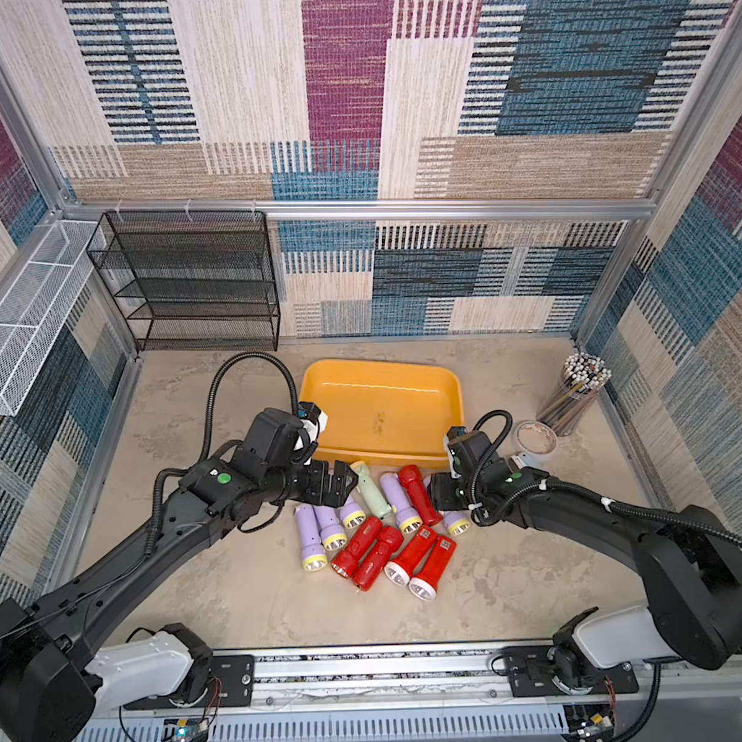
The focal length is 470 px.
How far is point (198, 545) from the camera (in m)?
0.518
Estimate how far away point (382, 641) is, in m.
0.787
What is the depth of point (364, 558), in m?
0.851
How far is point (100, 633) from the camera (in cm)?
43.5
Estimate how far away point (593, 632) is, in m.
0.618
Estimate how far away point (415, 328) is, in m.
1.252
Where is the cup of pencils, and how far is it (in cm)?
(584, 374), 90.2 cm
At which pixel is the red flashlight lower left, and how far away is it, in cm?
(345, 562), 83.1 cm
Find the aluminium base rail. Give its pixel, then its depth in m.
(512, 686), 0.738 m
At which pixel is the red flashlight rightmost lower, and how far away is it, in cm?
(423, 585), 80.0 cm
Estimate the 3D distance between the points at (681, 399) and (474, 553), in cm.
50.3
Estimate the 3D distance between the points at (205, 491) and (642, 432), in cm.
96.1
